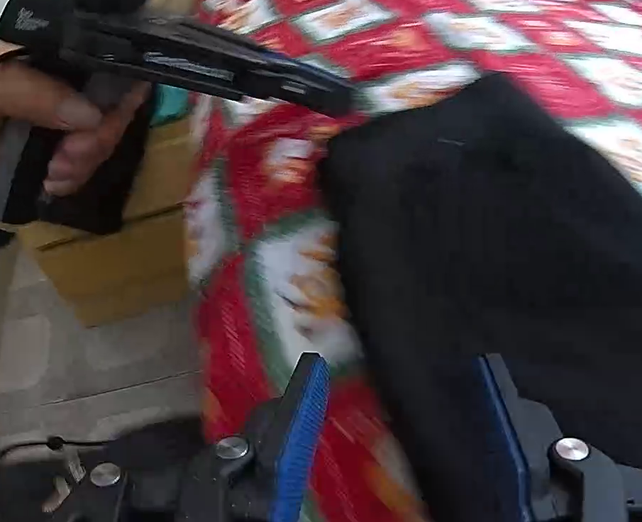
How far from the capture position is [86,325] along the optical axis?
87.9cm

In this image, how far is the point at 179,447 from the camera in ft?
0.662

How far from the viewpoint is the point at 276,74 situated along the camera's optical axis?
18.0 centimetres

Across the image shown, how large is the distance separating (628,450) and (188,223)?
252 mm

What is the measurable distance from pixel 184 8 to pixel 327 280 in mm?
812

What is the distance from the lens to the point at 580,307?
13.2 cm

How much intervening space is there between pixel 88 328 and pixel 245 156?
82.6 centimetres

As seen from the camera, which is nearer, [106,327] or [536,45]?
[536,45]

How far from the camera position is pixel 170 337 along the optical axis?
867 mm

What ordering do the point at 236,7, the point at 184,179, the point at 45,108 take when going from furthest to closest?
1. the point at 184,179
2. the point at 236,7
3. the point at 45,108

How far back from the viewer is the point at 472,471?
11.6cm

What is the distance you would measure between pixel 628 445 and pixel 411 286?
0.095 m

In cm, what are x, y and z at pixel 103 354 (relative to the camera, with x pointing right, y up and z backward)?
(-47.8, -20.0, -84.6)

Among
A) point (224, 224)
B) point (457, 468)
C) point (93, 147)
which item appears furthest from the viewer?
point (224, 224)

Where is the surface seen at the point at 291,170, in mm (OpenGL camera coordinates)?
(-17, 50, -242)

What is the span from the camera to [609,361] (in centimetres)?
11.9

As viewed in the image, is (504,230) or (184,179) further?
(184,179)

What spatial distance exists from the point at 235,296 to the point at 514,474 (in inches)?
6.29

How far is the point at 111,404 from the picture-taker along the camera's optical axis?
0.774 metres

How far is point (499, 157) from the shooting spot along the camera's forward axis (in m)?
0.169

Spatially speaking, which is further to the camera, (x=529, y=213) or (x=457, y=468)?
(x=529, y=213)

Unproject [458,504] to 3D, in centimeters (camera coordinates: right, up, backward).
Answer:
(3.9, -7.5, -11.4)

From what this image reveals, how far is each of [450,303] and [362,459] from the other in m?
0.064
